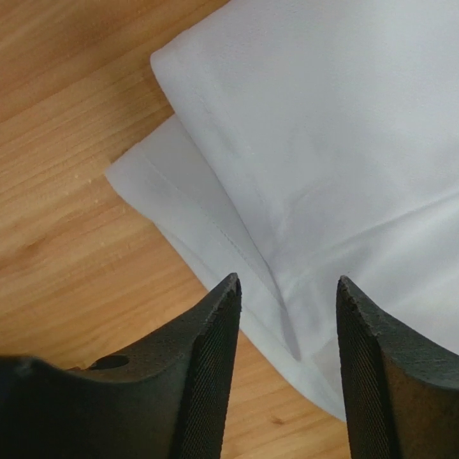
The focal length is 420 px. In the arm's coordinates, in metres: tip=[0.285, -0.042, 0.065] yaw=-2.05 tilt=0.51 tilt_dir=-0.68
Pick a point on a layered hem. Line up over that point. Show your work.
Layered hem: at (259, 239)
Spot straight below the gripper: (276, 233)
Offset right in the image ≈ -0.008 m
Offset up in the image ≈ -0.003 m
Image right, in the arm's axes = (cos(yaw), sin(yaw)) = (cos(-2.05), sin(-2.05)) = (-0.461, -0.887)
Image up, in the arm's axes = (-sin(yaw), cos(yaw)) = (0.887, -0.461)
Move = offset right × image right + offset up × image up = -0.008 × (-0.461, -0.887) + (-0.003) × (0.887, -0.461) = (0.001, 0.008) m
Target = tip + move = (0.285, -0.042) + (0.001, 0.008) = (0.286, -0.034) m
Length of the move = √(0.001² + 0.008²) = 0.008 m
Lined up already (within 0.02 m)? 0.008 < 0.02, so yes
